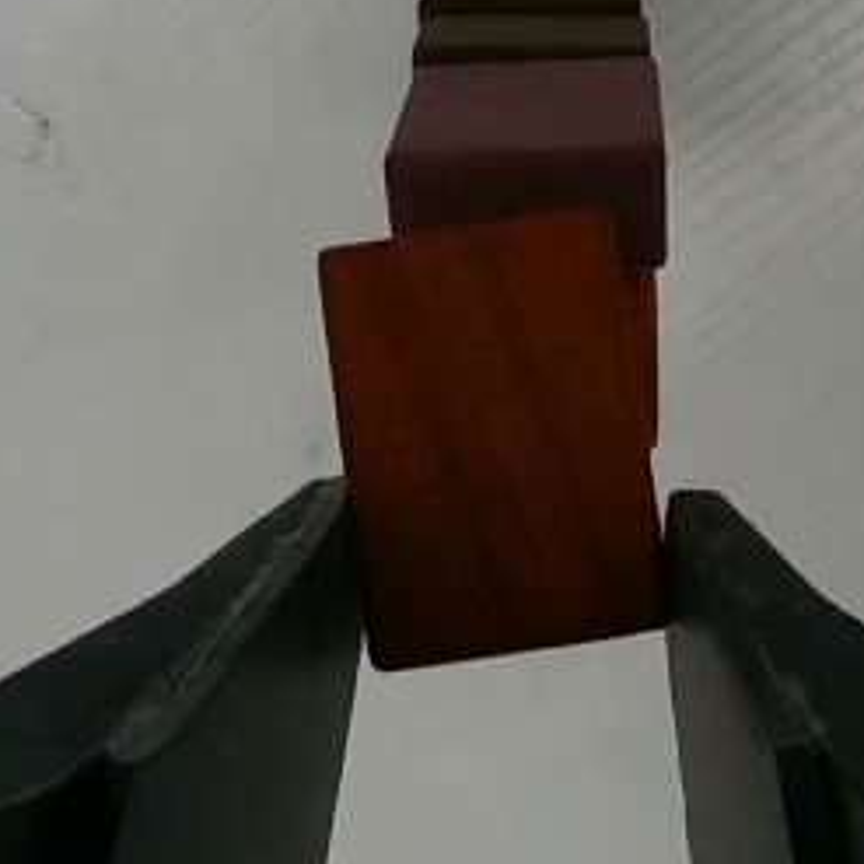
The actual length of the rectangular block @ 484,372 is close to 1.7 inches.
The rectangular block @ 484,372 has a width of 1.2 inches.
The range from the camera to the rectangular block @ 484,372 is 5.4 inches.
The image puts the dark-brown block @ 459,36 at a depth of 6.8 inches.
